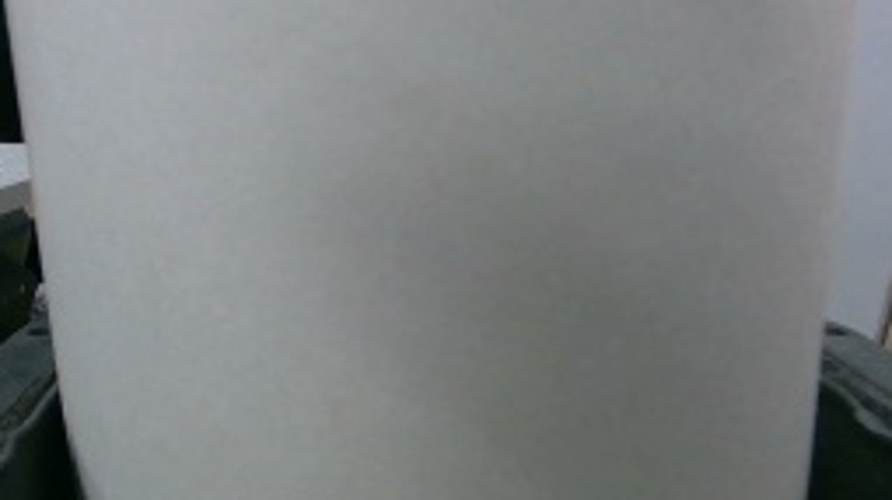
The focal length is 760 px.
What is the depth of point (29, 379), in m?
0.077
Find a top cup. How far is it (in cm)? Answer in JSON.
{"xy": [425, 225], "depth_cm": 5.1}
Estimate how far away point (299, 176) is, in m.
0.051
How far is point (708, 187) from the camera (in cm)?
5.3
